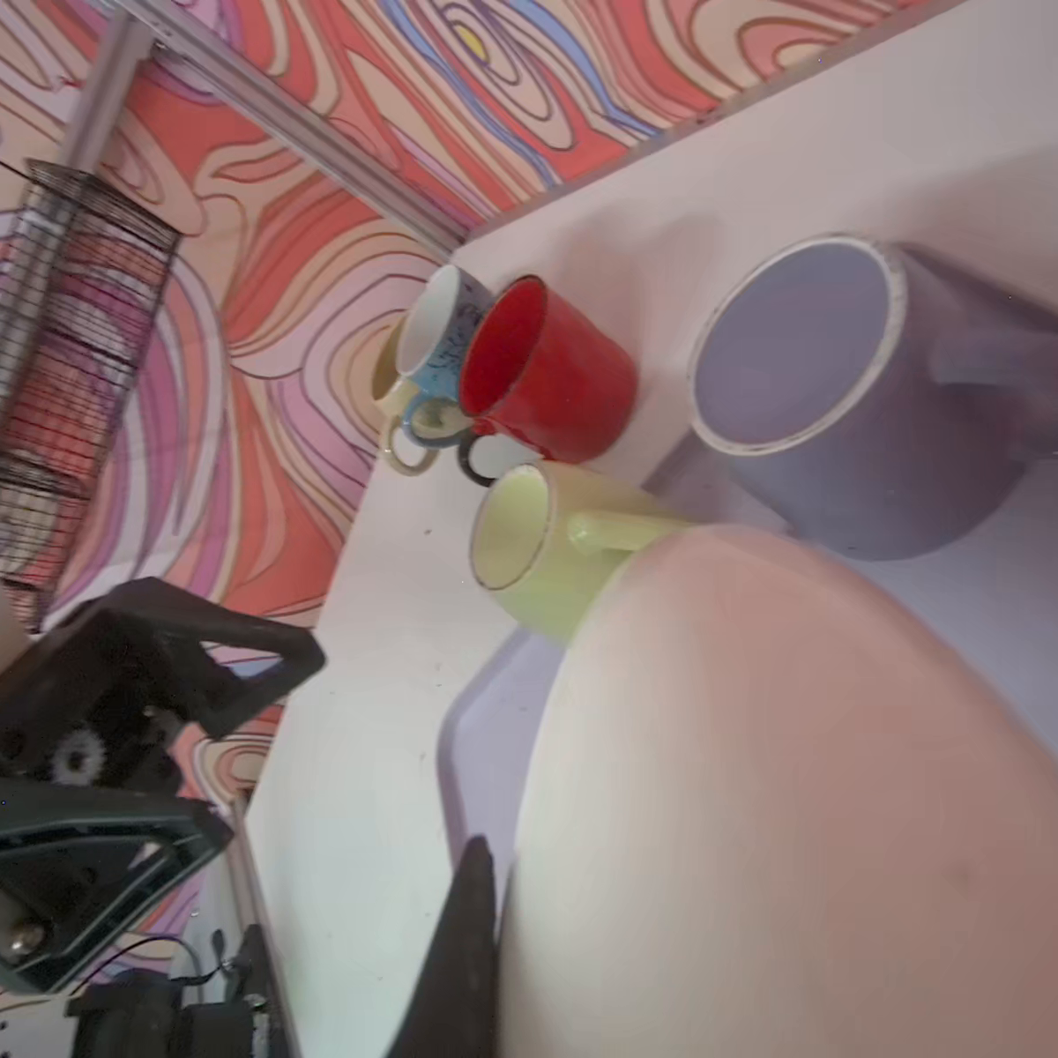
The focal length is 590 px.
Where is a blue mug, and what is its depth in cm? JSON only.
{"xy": [453, 302], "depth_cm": 39.8}
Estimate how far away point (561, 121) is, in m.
0.524
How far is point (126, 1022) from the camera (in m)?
0.421
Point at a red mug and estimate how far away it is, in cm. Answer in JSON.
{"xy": [547, 387], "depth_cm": 34.0}
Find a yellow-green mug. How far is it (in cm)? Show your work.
Location: (565, 523)
Edge pixels: (494, 596), (616, 481)
Size in the image = √((616 - 494)² + (596 - 481)²) = 168 px
Actual size ≈ 6.7 cm
Depth = focal length × actual size / size in the image = 590 × 6.7 / 168 = 23.5 cm
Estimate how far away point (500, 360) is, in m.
0.406
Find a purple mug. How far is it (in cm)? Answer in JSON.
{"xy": [882, 383], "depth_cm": 16.2}
